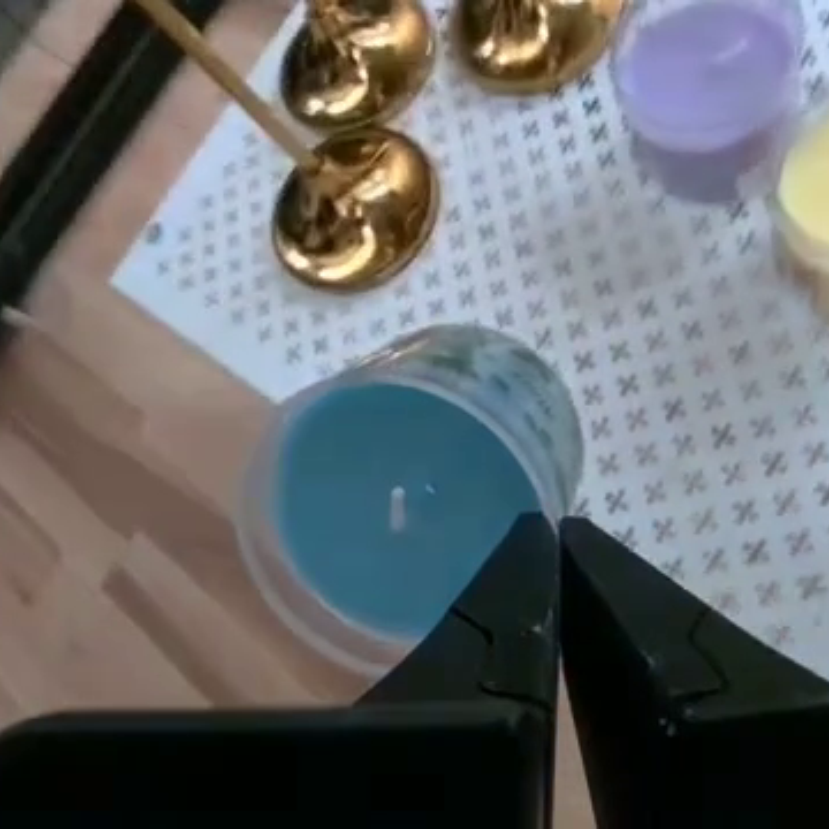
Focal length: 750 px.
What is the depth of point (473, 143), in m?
0.271
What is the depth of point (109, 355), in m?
0.517
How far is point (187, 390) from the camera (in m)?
0.485
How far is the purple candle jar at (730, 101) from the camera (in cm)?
20.6
